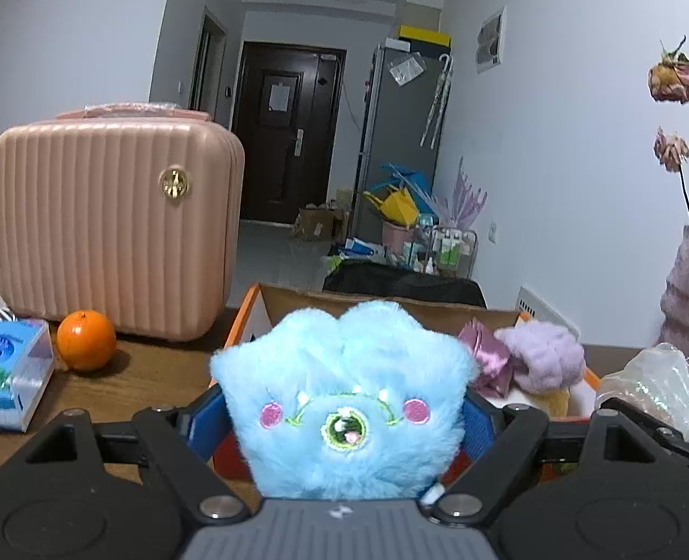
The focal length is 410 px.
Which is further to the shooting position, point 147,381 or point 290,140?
point 290,140

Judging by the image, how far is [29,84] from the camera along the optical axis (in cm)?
201.4

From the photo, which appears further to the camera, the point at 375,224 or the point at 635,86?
the point at 375,224

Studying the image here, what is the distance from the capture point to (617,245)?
0.934 metres

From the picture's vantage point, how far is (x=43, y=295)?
14.65 inches

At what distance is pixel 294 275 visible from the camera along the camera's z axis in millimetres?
3109

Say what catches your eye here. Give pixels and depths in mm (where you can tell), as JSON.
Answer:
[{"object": "purple plush", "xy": [541, 358], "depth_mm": 290}, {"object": "pink ribbed suitcase", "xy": [114, 227], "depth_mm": 359}, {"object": "shiny mauve cloth", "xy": [484, 353]}, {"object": "bag", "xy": [656, 386], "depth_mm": 146}, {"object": "orange cardboard box", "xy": [246, 320], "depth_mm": 354}, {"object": "fluffy blue plush toy", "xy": [344, 391], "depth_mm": 117}]

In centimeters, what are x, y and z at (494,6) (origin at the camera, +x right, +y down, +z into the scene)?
(84.3, -154.4, 182.1)

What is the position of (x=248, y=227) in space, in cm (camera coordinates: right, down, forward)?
(-105.3, -58.2, 440.1)

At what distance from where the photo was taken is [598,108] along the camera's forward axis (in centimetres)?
101.4

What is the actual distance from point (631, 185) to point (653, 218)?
13.3cm

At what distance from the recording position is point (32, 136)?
0.319m

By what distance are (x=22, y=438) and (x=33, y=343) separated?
0.083 m

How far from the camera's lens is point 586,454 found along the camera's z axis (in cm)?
7.2

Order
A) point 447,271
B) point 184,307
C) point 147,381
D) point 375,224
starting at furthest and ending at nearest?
point 375,224 → point 447,271 → point 184,307 → point 147,381

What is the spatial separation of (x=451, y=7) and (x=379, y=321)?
3.465m

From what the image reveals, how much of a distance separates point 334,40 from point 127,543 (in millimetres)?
4794

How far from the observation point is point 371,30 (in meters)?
3.967
